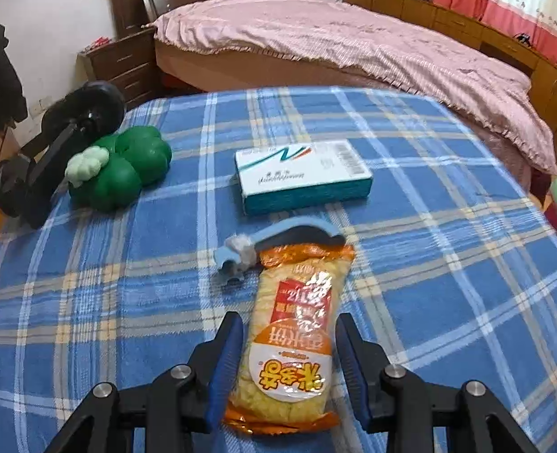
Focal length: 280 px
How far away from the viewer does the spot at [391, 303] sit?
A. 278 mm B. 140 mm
B
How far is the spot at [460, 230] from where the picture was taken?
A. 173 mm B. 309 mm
A
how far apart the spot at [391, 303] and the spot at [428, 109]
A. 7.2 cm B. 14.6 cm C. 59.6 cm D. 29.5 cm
D
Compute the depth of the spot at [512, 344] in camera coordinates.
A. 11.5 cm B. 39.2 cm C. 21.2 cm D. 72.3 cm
A
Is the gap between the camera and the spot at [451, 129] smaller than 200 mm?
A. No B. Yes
A
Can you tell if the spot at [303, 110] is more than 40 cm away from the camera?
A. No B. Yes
A
